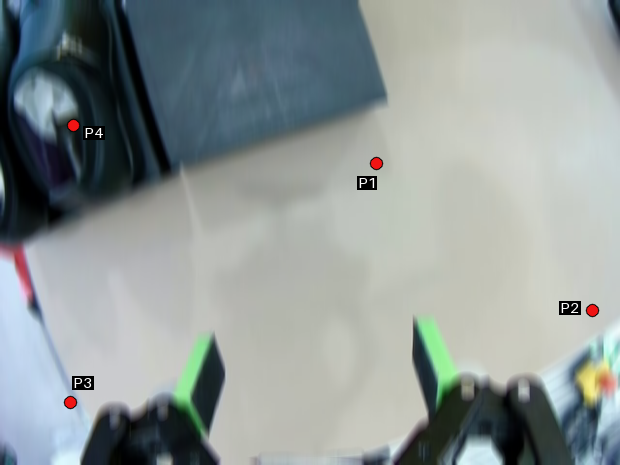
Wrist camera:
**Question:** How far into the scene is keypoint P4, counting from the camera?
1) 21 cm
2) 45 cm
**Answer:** 1) 21 cm

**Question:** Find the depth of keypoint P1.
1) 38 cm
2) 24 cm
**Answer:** 1) 38 cm

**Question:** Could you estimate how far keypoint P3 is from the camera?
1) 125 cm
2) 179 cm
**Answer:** 1) 125 cm

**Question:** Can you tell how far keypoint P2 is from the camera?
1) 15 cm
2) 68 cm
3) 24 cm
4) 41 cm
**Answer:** 4) 41 cm

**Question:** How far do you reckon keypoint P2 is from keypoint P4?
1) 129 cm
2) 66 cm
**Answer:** 2) 66 cm

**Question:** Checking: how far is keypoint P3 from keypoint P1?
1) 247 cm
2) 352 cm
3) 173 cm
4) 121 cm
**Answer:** 3) 173 cm

